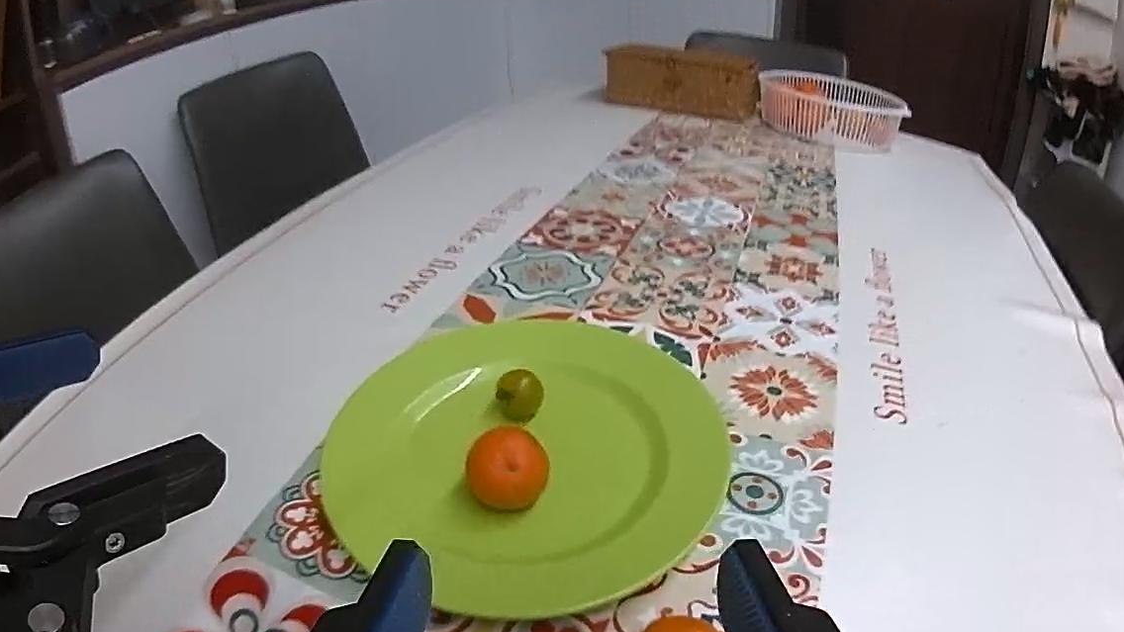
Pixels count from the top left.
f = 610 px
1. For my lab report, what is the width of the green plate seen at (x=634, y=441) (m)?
0.22 meters
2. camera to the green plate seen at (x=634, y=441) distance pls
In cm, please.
34 centimeters
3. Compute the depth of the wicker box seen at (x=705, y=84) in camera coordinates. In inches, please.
36 inches
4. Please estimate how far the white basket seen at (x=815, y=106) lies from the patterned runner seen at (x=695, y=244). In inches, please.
18 inches
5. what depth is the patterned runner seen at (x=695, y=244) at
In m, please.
0.55 meters
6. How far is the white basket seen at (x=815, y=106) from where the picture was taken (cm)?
80 centimeters
